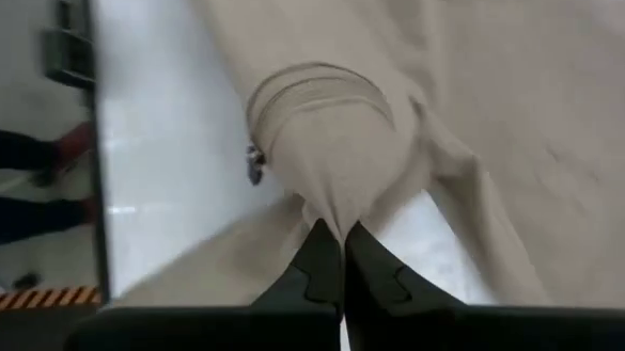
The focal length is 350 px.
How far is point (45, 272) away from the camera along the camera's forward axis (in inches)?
45.93

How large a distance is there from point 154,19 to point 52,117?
1.135 meters

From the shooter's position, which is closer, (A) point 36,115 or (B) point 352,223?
(B) point 352,223

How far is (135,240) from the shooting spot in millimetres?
350

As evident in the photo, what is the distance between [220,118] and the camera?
0.343 m

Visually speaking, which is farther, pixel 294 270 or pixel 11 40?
pixel 11 40

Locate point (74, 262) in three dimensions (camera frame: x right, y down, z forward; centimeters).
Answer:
(-82.1, 30.2, 116.4)

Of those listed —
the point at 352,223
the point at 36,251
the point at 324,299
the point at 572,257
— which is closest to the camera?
the point at 324,299

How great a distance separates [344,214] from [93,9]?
0.383m

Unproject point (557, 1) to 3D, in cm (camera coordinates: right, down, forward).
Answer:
(22.2, -15.8, 31.7)

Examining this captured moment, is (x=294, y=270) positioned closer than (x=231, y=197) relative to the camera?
Yes

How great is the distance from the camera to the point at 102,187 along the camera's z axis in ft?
1.149

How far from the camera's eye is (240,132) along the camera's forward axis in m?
0.343

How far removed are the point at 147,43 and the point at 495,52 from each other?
1.098ft

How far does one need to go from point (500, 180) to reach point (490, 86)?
8.5cm

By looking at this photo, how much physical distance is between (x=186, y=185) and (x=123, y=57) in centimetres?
14.6

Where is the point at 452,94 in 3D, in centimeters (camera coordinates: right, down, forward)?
(12.5, -7.3, 31.3)

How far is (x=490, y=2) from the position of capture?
0.322 metres

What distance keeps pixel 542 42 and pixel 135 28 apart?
39.0cm

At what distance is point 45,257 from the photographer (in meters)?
1.164

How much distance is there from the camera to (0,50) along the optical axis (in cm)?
119.6

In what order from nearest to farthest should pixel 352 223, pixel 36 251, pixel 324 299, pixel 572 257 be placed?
pixel 324 299 < pixel 352 223 < pixel 572 257 < pixel 36 251

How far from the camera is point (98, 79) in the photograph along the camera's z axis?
34.8 centimetres
